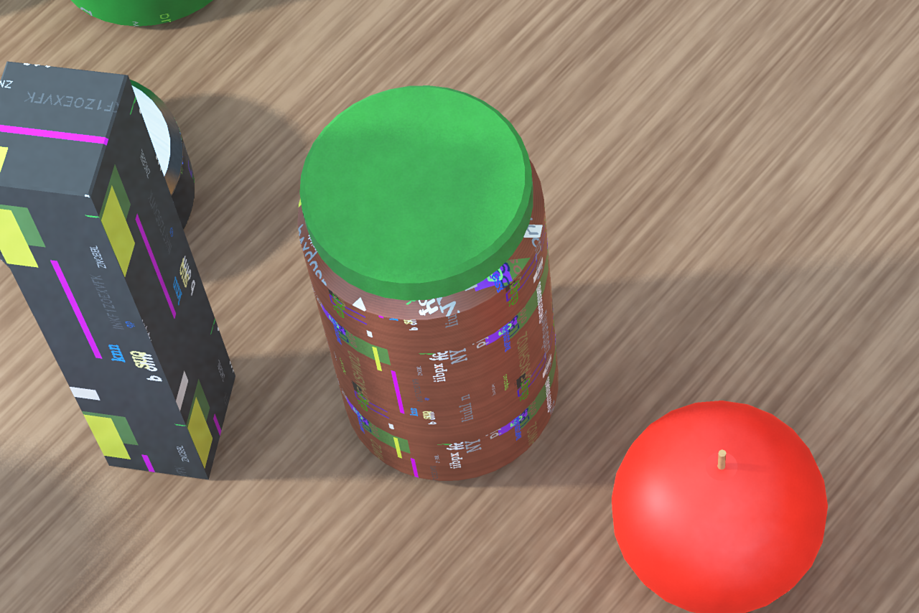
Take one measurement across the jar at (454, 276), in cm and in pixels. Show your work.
Physical size ~ 7.9 cm
Edges: (319, 313), (548, 252)
Apparent size = sqrt((548 - 319)**2 + (313 - 252)**2) = 237 px
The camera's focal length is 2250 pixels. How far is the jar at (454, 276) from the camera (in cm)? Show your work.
Depth = focal length * physical size / apparent size = 2250 * 7.9 / 237 = 75.0 cm
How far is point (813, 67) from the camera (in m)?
0.903
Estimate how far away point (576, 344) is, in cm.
85.1
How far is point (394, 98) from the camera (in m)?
0.731
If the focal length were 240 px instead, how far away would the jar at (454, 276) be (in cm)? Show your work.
Depth = focal length * physical size / apparent size = 240 * 7.9 / 237 = 8.0 cm
